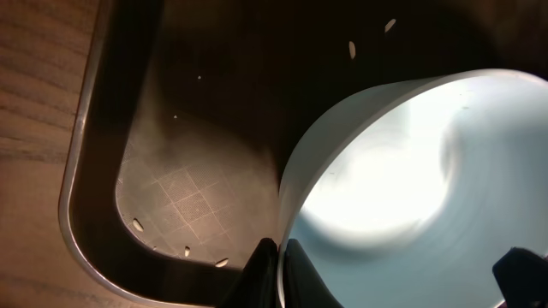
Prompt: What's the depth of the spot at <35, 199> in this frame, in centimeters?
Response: That's 10.8 cm.

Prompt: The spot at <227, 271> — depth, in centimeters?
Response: Around 14.0 cm.

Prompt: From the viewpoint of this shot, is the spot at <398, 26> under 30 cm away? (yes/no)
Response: yes

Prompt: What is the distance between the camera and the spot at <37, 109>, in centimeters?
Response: Depth: 9.7 cm.

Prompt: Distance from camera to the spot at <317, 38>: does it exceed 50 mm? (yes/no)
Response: yes

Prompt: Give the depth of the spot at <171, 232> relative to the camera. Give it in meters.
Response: Depth: 0.125 m.

